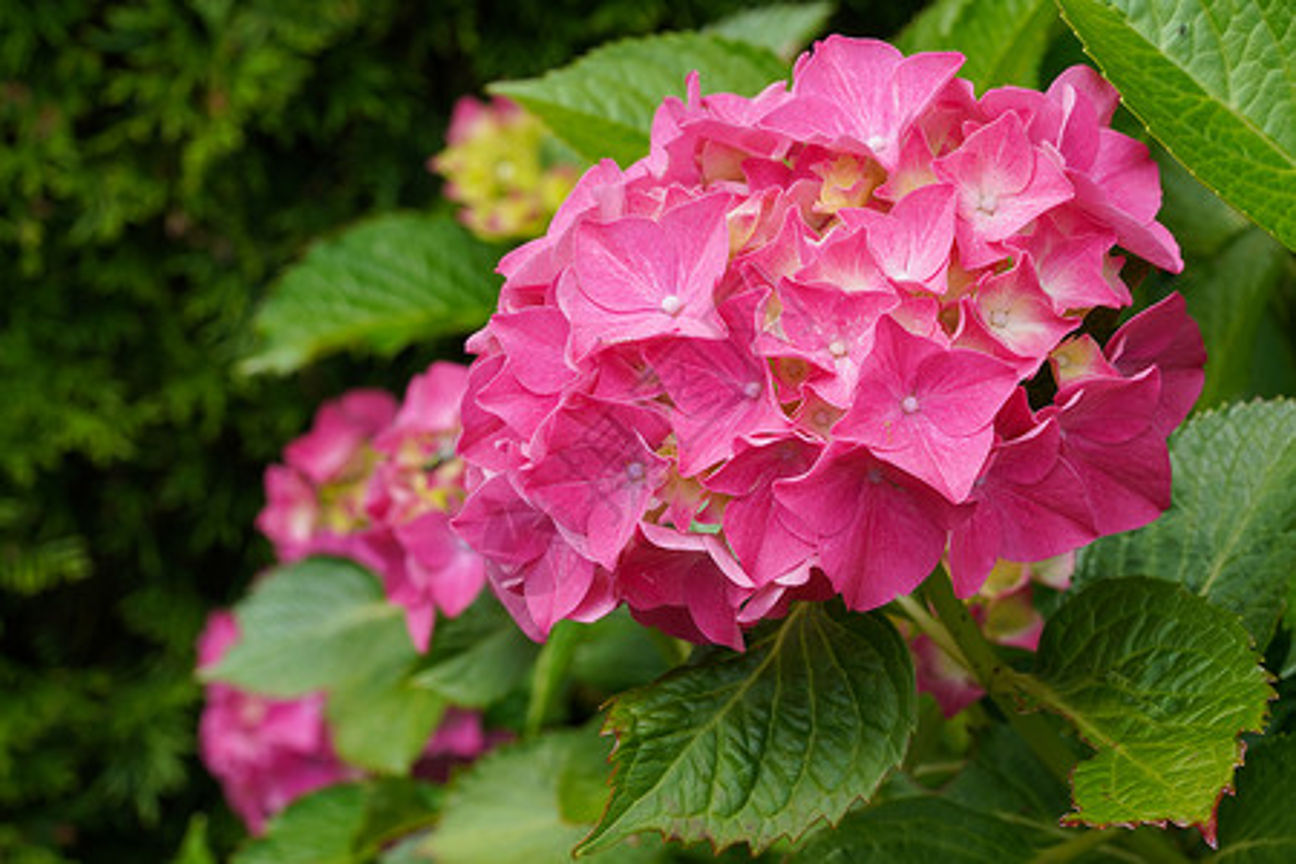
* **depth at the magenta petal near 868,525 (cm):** 44.4
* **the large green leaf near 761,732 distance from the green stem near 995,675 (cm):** 6.5
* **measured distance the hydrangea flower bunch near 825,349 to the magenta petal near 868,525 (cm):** 3.7
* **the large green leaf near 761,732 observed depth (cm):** 47.7
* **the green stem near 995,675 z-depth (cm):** 50.8
